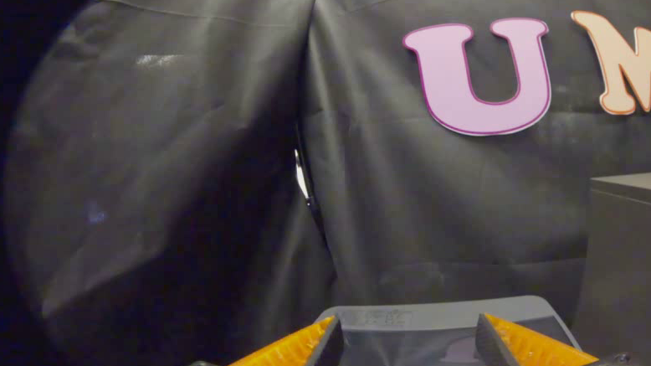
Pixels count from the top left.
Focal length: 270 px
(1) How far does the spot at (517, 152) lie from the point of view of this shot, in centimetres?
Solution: 42.5
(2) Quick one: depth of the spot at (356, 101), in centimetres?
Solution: 56.6
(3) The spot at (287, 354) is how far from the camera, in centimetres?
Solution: 9.9
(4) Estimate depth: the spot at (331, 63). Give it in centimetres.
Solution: 54.8
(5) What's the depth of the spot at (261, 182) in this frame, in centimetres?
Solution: 43.0
